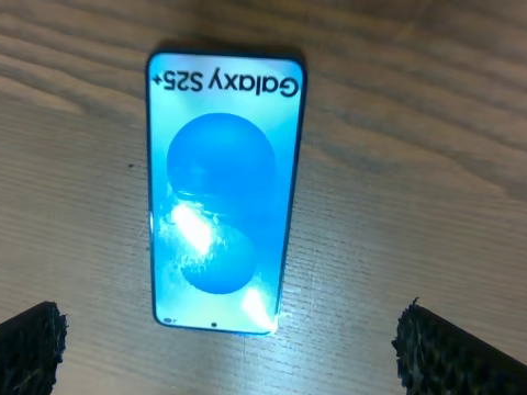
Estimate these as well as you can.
Please say distance from gripper finger tip until the phone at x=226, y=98.
Answer: ~4.3 inches
